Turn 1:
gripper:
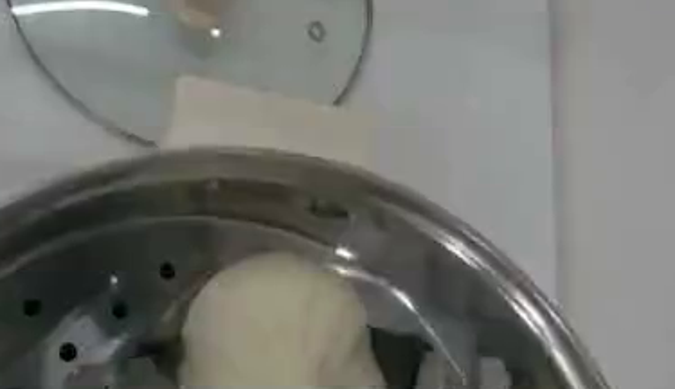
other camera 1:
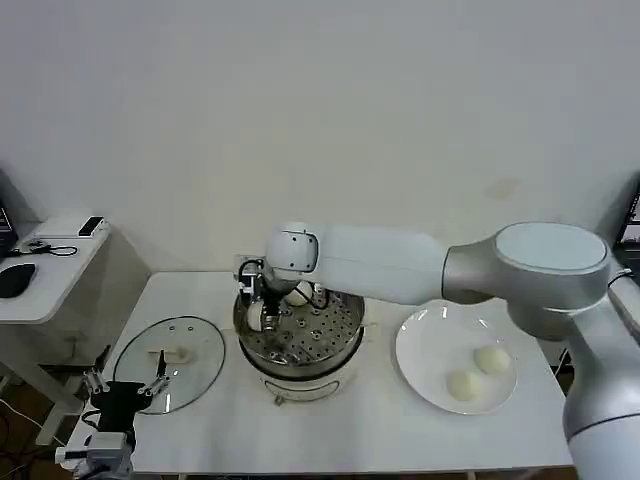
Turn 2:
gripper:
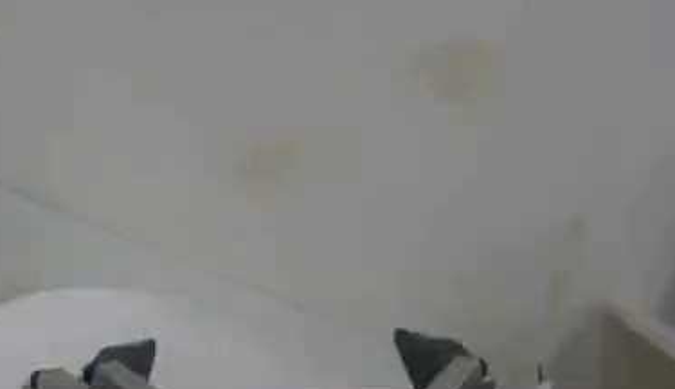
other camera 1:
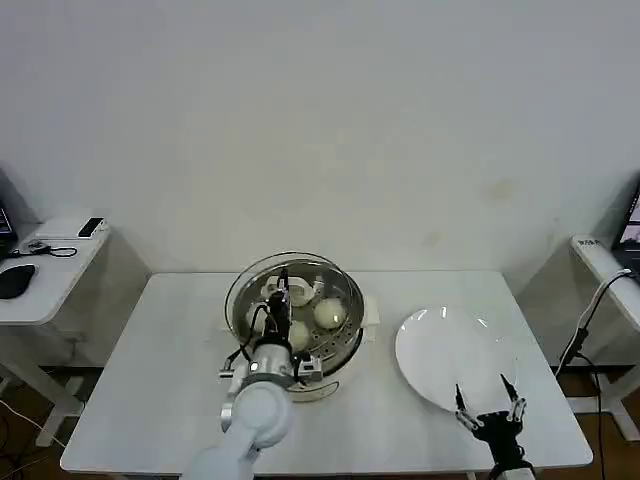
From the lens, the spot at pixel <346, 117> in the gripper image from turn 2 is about 65.9 cm away.
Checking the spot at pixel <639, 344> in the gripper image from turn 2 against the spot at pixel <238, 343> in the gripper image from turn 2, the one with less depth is the spot at pixel <238, 343> in the gripper image from turn 2.
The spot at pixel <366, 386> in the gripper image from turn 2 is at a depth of 56.4 cm.
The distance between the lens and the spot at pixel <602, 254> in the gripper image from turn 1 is 49.2 cm.
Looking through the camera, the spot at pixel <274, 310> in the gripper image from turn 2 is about 64.3 cm away.
